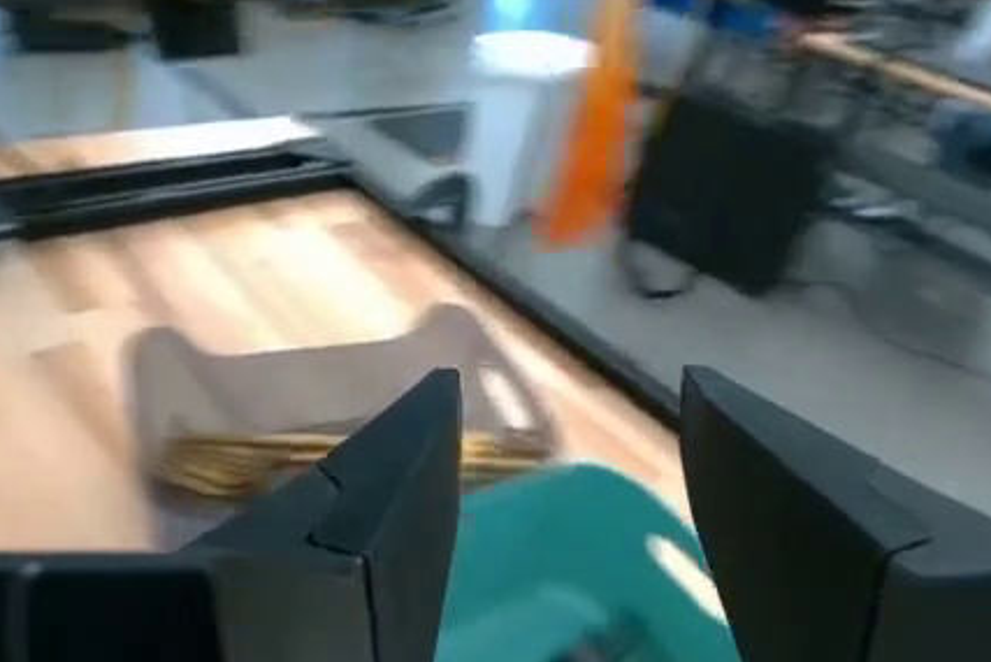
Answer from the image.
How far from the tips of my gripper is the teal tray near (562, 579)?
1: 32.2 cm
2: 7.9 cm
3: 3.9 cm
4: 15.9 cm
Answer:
1: 32.2 cm
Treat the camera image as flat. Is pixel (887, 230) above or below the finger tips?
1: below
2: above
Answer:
2: above
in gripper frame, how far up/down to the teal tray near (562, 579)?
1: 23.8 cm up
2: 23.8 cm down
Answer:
2: 23.8 cm down
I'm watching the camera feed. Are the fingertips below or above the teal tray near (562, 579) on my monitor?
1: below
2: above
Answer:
2: above
